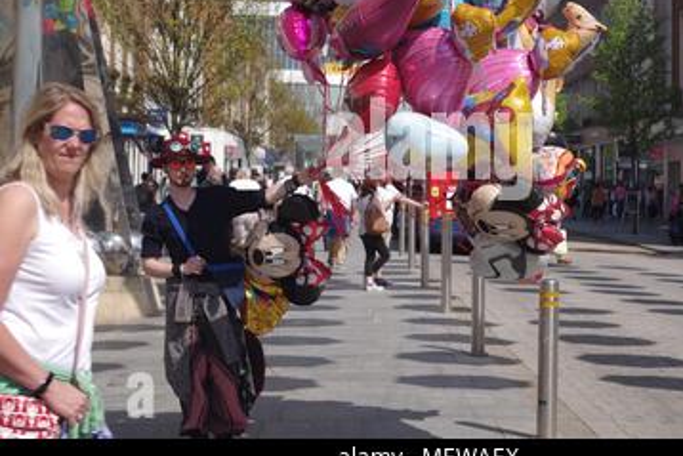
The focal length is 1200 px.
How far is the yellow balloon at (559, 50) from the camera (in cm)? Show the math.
Edges: (549, 26), (549, 80)
Actual size ≈ 27.4 cm
Size in the image = 80 − 26 = 54 px
Depth = focal length × actual size ÷ size in the image = 1200 × 27.4 ÷ 54 = 608.9 cm
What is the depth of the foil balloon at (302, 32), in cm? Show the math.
Edges: (299, 4), (299, 61)
Actual size ≈ 29.4 cm
Size in the image = 61 − 4 = 57 px
Depth = focal length × actual size ÷ size in the image = 1200 × 29.4 ÷ 57 = 618.9 cm
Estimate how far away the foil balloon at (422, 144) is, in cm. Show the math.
Edges: (385, 144), (468, 144)
Actual size ≈ 38.5 cm
Size in the image = 468 − 385 = 83 px
Depth = focal length × actual size ÷ size in the image = 1200 × 38.5 ÷ 83 = 556.6 cm
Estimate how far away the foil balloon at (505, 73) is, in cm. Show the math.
Edges: (471, 75), (535, 75)
Actual size ≈ 32.2 cm
Size in the image = 535 − 471 = 64 px
Depth = focal length × actual size ÷ size in the image = 1200 × 32.2 ÷ 64 = 603.8 cm
